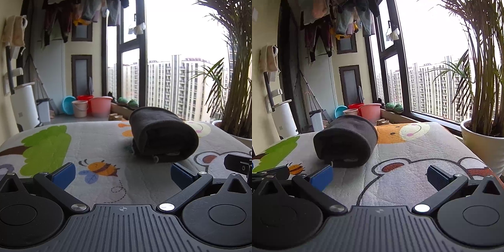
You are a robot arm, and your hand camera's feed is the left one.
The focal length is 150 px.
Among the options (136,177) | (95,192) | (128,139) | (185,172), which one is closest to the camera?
(185,172)

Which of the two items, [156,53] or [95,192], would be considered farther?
[156,53]

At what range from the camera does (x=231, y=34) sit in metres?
0.501

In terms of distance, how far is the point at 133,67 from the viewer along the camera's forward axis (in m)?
2.045

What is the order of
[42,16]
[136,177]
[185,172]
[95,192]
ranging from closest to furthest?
[185,172], [95,192], [136,177], [42,16]

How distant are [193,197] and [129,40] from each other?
2305 millimetres

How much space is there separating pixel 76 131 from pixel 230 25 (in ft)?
2.537

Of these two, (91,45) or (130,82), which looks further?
(91,45)

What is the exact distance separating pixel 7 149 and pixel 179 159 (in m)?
0.397

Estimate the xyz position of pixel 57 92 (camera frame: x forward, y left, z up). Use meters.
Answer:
(2.496, 1.261, 0.611)

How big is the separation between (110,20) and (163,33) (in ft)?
2.038

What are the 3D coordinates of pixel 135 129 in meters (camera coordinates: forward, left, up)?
(0.281, -0.017, -0.007)

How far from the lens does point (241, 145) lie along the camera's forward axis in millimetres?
302

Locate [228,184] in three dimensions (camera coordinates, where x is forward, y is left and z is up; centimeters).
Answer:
(6.9, -6.2, -3.5)

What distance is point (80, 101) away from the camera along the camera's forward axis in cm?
245.6

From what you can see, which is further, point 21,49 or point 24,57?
point 24,57

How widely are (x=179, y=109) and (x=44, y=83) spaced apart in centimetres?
225.6

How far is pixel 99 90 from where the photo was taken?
2.949 m

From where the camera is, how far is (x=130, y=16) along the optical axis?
174.8cm

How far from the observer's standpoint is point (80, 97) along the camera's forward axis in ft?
8.537

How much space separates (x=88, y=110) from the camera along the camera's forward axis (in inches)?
98.84

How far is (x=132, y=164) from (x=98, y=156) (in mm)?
71

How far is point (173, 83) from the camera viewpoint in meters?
1.525
